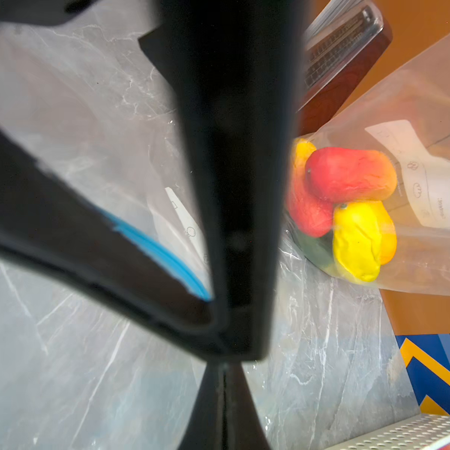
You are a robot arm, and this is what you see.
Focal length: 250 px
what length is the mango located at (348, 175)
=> 9cm.
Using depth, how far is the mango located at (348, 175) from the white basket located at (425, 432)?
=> 29cm.
